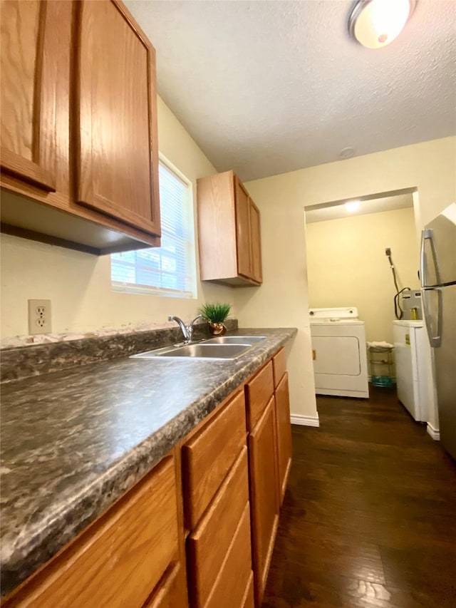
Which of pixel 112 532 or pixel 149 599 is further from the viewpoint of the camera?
pixel 149 599

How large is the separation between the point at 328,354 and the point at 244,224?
1.96 meters

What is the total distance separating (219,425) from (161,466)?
0.79 ft

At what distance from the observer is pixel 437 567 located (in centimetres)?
111

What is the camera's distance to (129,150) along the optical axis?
904 millimetres

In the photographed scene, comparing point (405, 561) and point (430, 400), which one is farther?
point (430, 400)

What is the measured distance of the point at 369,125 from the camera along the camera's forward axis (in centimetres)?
204

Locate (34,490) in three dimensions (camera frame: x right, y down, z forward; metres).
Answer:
(-0.21, 0.20, 0.28)

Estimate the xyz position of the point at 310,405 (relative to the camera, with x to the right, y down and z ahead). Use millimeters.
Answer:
(801, 985, 2531)

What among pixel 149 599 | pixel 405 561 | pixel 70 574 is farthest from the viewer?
pixel 405 561

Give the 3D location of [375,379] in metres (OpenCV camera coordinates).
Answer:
(2.04, 1.05, 3.61)

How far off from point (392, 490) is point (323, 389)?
1685 mm

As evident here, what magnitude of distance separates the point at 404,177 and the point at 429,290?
1.07m

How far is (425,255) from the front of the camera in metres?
2.02

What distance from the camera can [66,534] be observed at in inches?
10.1

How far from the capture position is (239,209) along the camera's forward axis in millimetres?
2168

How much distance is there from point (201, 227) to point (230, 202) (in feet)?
1.01

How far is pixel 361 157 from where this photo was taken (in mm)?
2441

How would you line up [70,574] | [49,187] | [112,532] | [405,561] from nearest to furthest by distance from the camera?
[70,574] → [112,532] → [49,187] → [405,561]

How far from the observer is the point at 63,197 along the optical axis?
68cm

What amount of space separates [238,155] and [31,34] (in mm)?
1990

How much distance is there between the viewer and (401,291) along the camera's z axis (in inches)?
138

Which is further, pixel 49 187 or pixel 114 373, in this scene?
pixel 114 373
